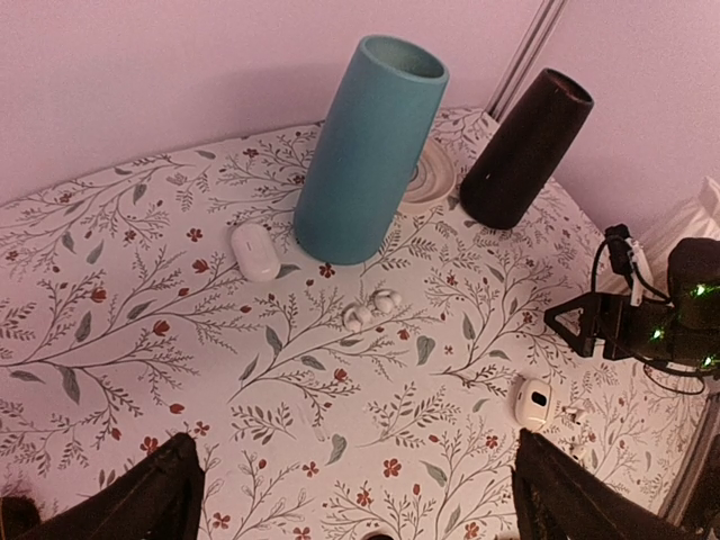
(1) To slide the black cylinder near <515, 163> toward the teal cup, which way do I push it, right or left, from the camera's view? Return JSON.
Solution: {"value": "left"}
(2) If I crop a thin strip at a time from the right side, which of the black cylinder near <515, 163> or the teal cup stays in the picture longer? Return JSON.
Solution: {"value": "the teal cup"}
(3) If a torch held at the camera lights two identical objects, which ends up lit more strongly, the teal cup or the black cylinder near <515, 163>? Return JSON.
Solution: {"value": "the teal cup"}
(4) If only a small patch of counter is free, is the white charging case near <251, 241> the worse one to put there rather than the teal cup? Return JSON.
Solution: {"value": "no"}
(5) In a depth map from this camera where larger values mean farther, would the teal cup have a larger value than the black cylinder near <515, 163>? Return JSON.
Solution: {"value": "no"}
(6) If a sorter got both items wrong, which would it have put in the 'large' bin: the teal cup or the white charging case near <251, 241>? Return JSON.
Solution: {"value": "the white charging case"}
